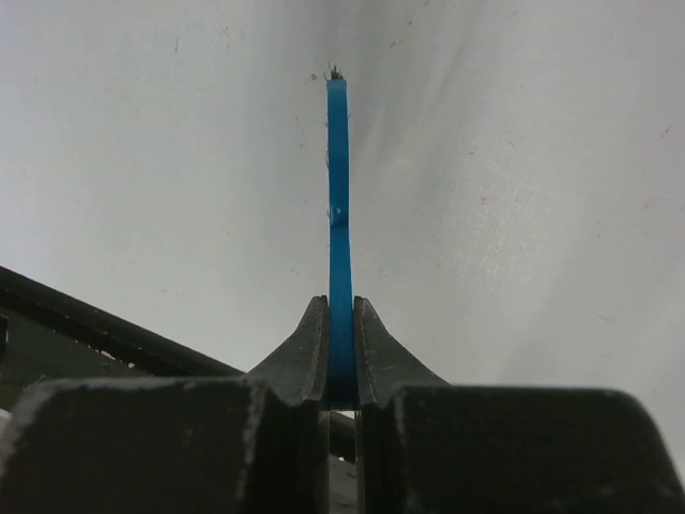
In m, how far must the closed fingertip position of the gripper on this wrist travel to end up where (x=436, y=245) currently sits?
0.169

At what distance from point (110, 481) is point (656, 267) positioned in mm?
336

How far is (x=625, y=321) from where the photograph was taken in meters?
0.290

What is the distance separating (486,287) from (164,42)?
295 mm

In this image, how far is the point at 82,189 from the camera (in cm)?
34.8

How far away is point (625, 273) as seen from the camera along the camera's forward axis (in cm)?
28.1

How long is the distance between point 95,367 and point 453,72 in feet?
1.318

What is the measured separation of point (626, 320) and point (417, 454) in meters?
0.327

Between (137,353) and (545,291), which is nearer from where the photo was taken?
(545,291)

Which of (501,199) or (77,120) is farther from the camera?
(77,120)

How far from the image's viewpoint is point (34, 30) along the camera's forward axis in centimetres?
32.0

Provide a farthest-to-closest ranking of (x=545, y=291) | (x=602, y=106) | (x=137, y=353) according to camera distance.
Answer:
(x=137, y=353)
(x=545, y=291)
(x=602, y=106)

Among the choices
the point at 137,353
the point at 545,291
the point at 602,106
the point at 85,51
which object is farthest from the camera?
the point at 137,353

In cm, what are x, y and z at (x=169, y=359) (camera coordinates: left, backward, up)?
(15.9, -38.1, -10.0)

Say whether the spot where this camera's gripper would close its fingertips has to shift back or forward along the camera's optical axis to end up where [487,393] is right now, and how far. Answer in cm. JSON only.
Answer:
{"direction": "back", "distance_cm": 11.6}

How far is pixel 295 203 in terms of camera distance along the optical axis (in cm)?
31.5

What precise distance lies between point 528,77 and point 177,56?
0.799 feet

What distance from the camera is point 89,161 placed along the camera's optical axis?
0.340 metres

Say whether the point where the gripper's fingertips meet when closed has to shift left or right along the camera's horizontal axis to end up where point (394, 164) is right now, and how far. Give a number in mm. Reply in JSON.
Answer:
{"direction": "right", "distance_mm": 37}

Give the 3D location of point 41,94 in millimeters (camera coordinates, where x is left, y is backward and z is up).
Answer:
(241, -333, 125)

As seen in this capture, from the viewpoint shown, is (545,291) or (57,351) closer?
(545,291)

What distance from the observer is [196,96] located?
308 mm

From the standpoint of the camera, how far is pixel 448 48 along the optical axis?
10.48 inches

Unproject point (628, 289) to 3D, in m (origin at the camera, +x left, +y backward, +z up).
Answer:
(-0.199, -0.283, -0.027)

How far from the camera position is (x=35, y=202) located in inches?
14.21

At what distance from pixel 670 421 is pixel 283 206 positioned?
1.098 ft

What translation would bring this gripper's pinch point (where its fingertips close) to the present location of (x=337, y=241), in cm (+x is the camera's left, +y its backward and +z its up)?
(0.1, -0.5, 2.1)
